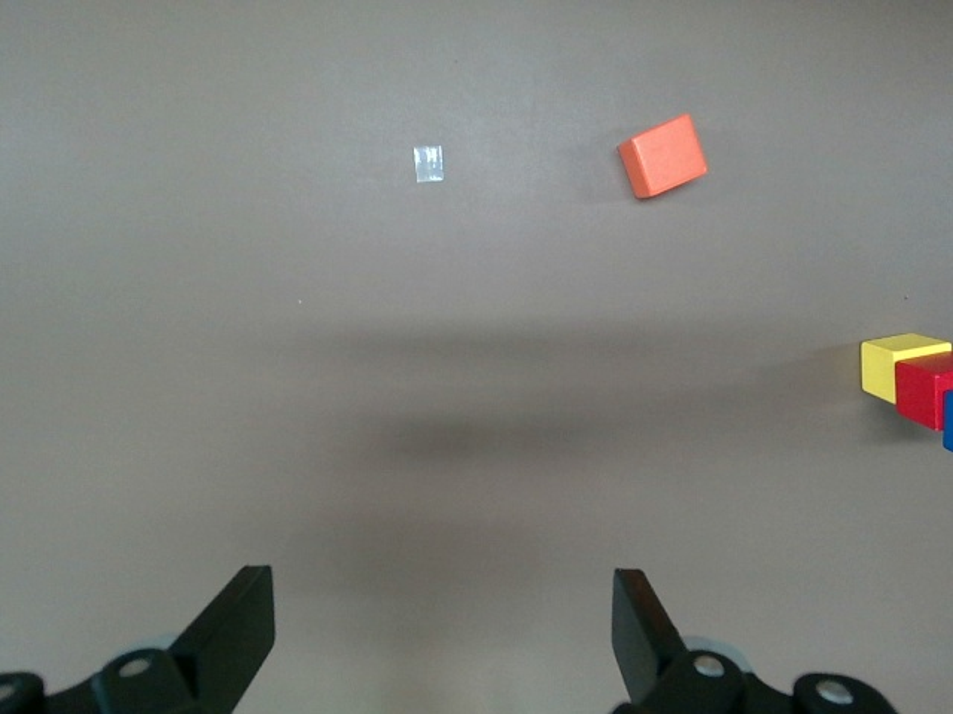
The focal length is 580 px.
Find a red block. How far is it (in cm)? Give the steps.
Position in the image: (925, 378)
Edges: (923, 357), (923, 424)
Size in pixels = 424 - 357 = 67 px
Real size ~ 5.6 cm
Distance from the camera = focal length * real size / size in pixels = 580 * 5.6 / 67 = 48.5 cm
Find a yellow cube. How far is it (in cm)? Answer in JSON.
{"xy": [882, 353], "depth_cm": 51.4}
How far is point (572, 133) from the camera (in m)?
0.493
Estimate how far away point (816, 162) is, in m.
0.496
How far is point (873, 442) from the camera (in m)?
0.561
